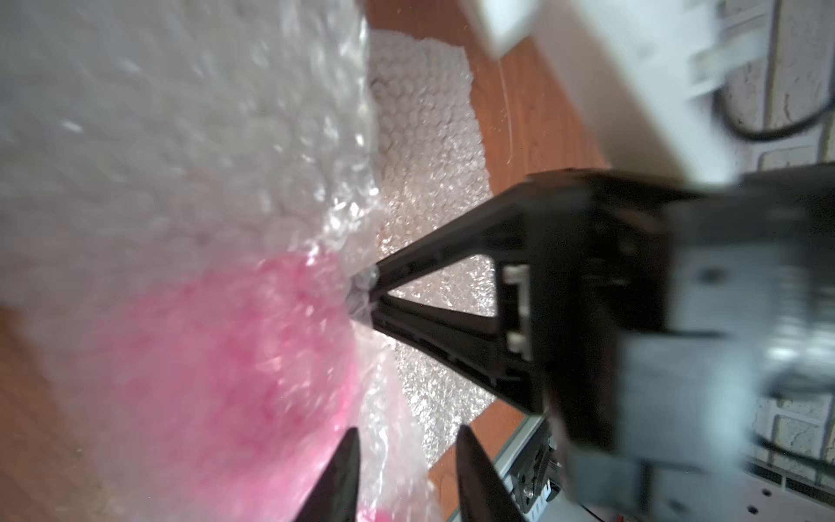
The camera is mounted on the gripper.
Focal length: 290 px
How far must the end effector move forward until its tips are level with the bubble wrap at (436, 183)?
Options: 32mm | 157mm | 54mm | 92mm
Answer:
157mm
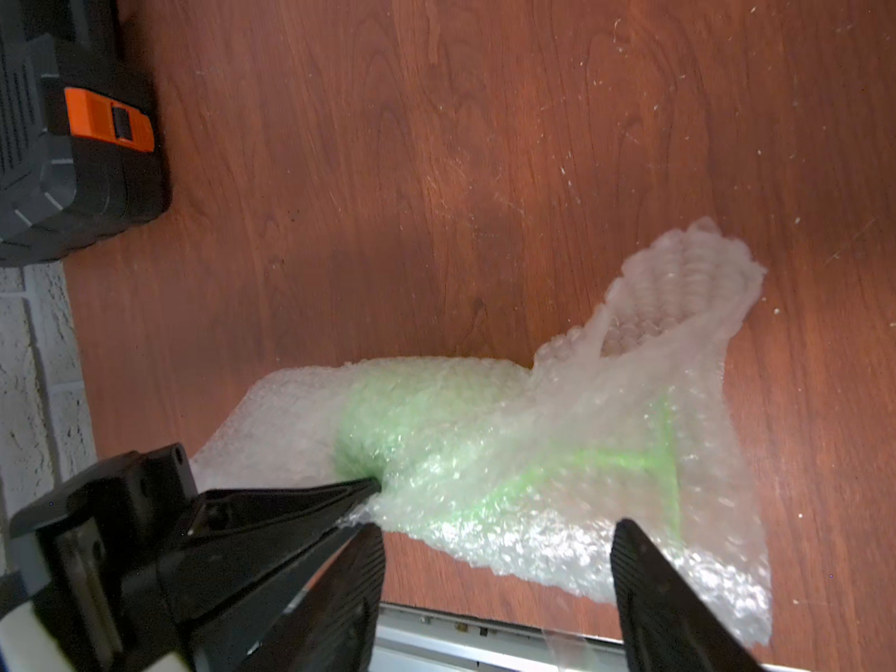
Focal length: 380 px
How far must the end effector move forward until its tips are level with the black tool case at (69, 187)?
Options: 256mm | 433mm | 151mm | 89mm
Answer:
256mm
